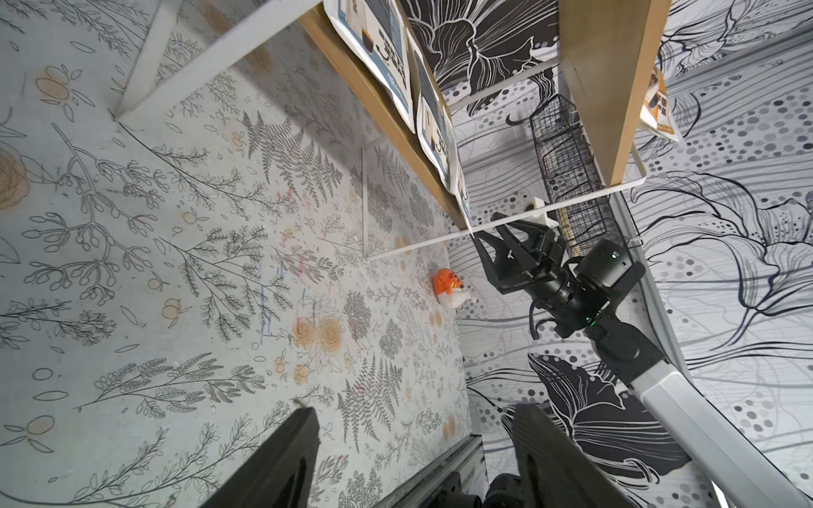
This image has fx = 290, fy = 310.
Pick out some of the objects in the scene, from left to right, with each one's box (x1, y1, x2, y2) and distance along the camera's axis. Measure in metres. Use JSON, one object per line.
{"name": "wooden shelf", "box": [299, 3, 466, 229], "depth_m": 0.151}
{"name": "orange and white toy", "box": [434, 268, 471, 309], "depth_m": 0.650}
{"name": "black wire basket", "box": [530, 94, 625, 257], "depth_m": 0.762}
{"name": "wooden shelf", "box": [559, 0, 670, 185], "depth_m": 0.233}

